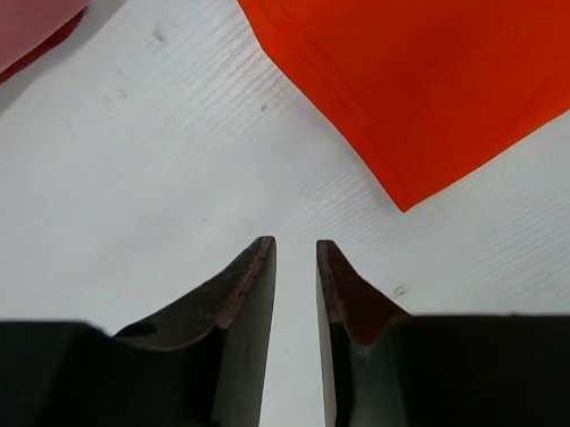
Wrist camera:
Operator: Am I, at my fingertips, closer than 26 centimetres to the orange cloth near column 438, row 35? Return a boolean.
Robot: true
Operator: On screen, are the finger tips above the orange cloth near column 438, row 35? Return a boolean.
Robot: false
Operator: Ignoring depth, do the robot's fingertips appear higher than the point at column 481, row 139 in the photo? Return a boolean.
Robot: false
